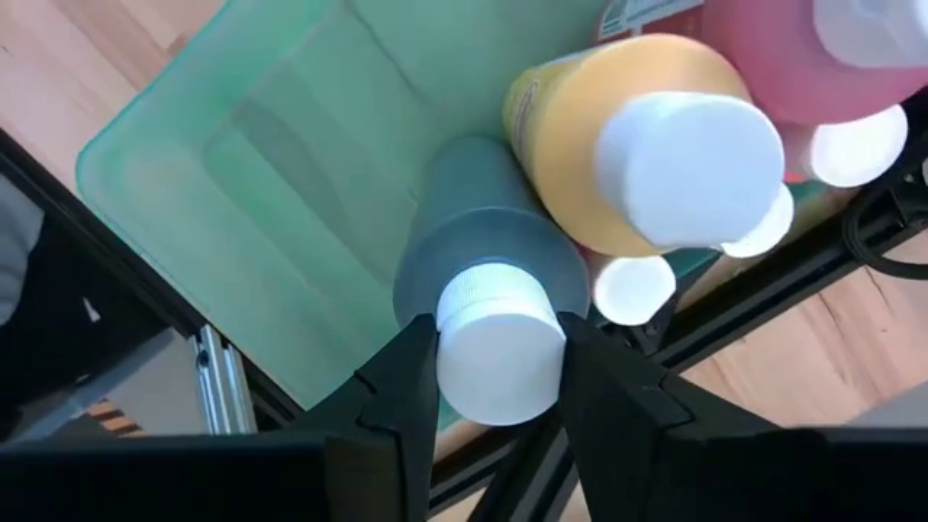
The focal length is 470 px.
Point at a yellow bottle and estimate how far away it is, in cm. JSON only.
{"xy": [648, 147], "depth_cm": 7.8}
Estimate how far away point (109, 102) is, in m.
0.234
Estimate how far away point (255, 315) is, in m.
0.274
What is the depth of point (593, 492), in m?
0.084
